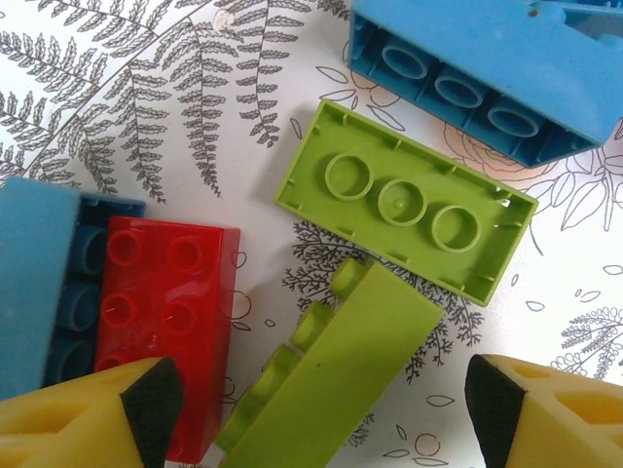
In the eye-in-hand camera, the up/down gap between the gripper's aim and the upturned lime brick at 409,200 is 3.4 cm up.
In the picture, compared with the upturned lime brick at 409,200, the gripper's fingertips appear lower.
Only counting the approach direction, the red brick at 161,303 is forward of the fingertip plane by 1.2 cm.
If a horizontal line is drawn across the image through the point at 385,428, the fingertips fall above it.
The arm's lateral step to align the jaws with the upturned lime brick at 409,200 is 2.4 cm to the right.
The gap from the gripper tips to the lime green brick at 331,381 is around 0.3 cm.
